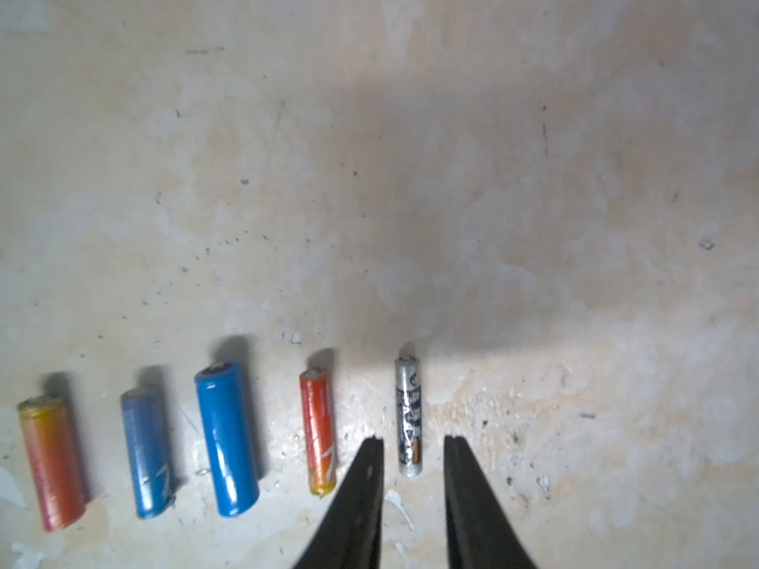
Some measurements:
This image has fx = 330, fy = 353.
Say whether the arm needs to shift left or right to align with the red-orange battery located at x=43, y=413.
Left

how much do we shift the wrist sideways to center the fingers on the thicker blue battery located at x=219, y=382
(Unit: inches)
2.4 inches to the left

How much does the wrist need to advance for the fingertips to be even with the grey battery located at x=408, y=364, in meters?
~0.035 meters

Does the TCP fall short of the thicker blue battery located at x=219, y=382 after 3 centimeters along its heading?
No

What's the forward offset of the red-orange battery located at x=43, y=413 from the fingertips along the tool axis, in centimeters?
~1.3 centimeters

